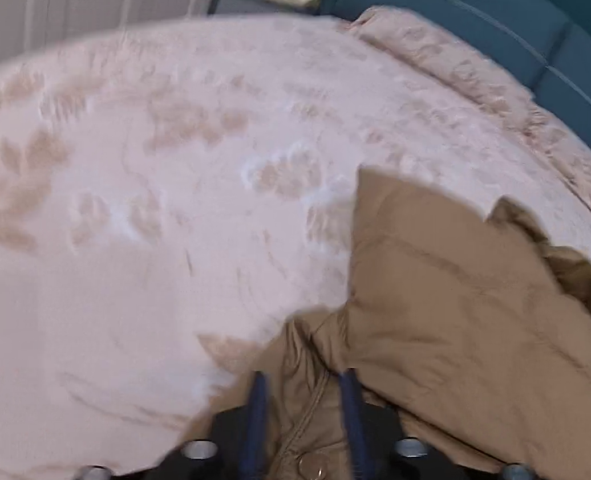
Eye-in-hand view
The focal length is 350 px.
Estimate depth: the snap button seen at column 312, row 463. Use meters. Roughly is fine. 0.11 m
Estimate the true distance between the large tan quilted coat seen at column 473, row 322 and the pink butterfly bedspread seen at column 74, row 254. Use meters. Roughly is fine. 0.21 m
I'd like the distance from the camera to the large tan quilted coat seen at column 473, row 322. Use meters. Roughly is fine. 0.16 m
